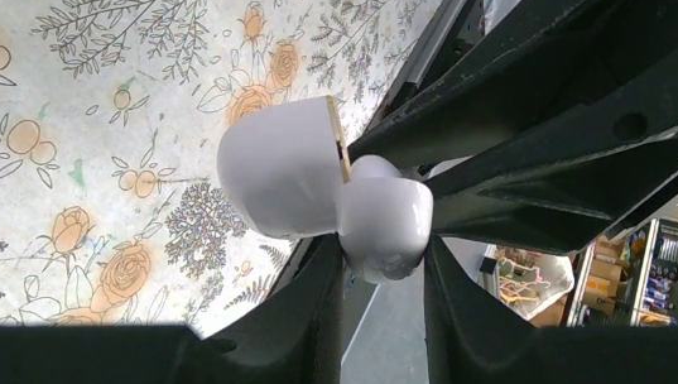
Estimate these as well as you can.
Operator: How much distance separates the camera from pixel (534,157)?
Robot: ~14.7 centimeters
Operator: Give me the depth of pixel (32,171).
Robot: ~21.5 centimeters
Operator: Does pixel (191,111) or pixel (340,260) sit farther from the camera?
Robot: pixel (191,111)
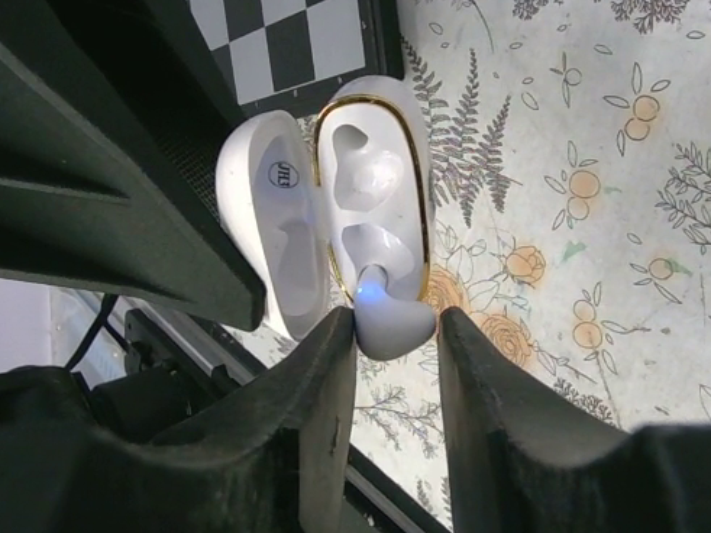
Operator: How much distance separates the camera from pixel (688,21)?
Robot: ~19.9 centimeters
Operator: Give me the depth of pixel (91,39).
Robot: ~14.2 centimeters
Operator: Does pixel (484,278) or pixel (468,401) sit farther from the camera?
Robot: pixel (484,278)
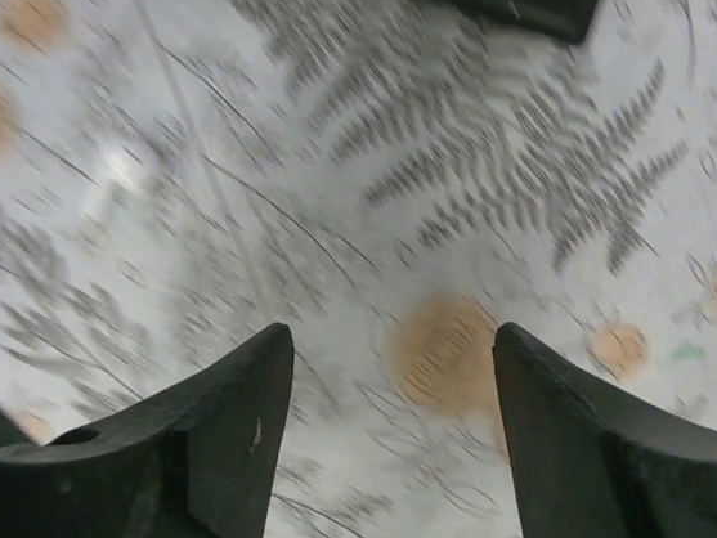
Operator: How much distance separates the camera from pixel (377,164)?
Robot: ~18.3 centimeters
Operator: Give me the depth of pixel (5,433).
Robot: ~19.1 centimeters
